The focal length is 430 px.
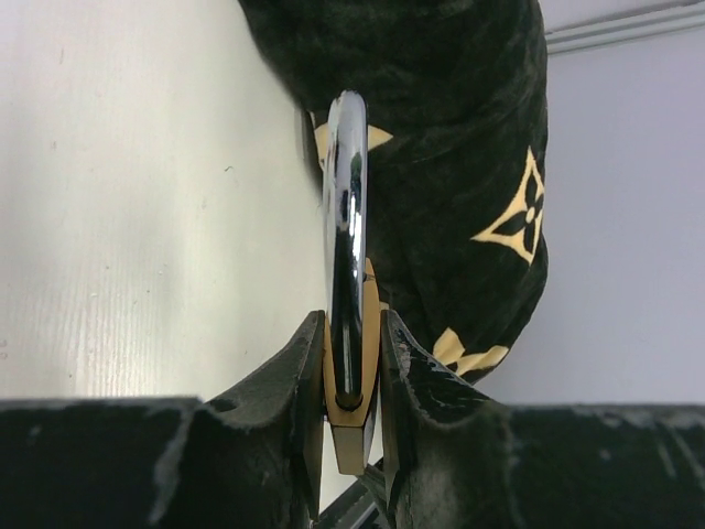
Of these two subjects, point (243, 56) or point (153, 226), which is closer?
point (153, 226)

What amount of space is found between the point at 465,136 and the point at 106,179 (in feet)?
0.94

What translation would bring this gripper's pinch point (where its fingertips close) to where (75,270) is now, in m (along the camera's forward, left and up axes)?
(0.055, 0.134, 0.016)

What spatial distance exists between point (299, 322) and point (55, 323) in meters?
0.22

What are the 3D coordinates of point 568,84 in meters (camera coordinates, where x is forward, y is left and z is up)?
(0.749, -0.369, 0.316)

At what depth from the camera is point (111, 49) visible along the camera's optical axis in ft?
0.73

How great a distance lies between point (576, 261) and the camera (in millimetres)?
721

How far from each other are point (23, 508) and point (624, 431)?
0.144 ft

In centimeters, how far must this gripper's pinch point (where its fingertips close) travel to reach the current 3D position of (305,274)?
26.4

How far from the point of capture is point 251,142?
33.5 centimetres

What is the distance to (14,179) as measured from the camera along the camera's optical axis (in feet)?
0.59

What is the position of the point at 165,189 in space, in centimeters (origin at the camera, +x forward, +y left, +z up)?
(25.6, 11.6, 4.5)

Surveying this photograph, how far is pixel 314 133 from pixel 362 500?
1.455 ft

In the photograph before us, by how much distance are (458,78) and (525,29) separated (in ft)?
0.27

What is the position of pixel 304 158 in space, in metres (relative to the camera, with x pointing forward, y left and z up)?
(0.410, 0.052, 0.101)

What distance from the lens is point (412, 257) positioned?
452 millimetres

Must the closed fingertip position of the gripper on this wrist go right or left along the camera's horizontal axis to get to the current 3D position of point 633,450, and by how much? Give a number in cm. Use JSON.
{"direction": "right", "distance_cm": 2.3}

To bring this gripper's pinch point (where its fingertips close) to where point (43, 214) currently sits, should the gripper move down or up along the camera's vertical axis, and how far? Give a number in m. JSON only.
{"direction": "up", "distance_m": 0.041}

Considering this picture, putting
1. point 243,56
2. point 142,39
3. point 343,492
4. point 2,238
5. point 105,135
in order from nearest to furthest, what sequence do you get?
point 2,238 < point 105,135 < point 142,39 < point 243,56 < point 343,492

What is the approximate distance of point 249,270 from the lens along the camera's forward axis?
1.082 ft

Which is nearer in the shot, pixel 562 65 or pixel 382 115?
pixel 382 115

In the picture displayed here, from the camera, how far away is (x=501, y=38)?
35.9 centimetres

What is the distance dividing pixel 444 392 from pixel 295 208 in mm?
332

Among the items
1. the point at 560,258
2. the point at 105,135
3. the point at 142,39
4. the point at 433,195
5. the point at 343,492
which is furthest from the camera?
the point at 560,258

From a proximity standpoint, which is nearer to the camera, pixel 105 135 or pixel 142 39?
pixel 105 135

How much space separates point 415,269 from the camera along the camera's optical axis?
460 millimetres

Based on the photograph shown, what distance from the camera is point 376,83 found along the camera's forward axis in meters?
0.36
